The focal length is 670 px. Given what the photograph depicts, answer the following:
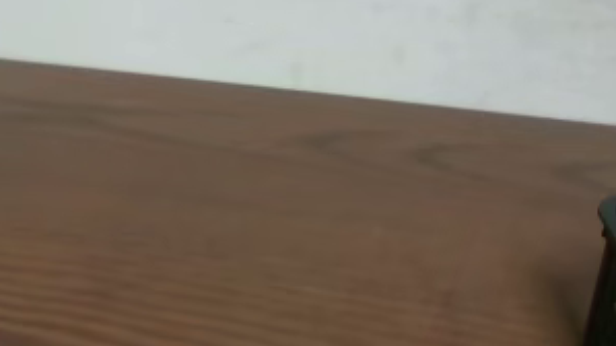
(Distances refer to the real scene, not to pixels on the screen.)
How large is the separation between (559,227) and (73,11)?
45.4cm

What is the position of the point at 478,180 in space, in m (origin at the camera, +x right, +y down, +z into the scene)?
(0.129, 0.006, 0.510)

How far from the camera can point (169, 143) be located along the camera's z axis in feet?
1.700

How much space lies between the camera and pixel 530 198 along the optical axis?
0.492 meters

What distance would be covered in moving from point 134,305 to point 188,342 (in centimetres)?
4.1

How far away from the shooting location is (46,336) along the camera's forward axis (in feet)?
1.081

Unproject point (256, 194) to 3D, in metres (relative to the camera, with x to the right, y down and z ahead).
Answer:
(-0.036, 0.015, 0.465)

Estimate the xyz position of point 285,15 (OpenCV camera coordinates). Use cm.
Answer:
(-2.0, -13.9, 59.6)

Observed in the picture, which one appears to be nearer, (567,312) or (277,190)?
(567,312)

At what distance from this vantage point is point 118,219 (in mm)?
423

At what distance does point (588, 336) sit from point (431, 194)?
6.66 inches

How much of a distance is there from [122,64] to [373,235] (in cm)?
32.8

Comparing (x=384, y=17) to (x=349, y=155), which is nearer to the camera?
(x=349, y=155)

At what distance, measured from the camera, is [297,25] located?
600 mm

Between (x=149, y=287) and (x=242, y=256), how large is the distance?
0.197ft

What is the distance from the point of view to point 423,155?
21.12 inches

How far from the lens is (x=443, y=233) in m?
0.441

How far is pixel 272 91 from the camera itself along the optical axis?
624 millimetres

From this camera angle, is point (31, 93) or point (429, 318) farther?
point (31, 93)

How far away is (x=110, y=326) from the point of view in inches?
13.36

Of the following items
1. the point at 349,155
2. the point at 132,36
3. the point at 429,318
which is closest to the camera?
the point at 429,318

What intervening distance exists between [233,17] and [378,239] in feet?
0.895

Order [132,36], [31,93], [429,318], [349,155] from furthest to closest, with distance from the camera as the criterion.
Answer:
1. [132,36]
2. [31,93]
3. [349,155]
4. [429,318]
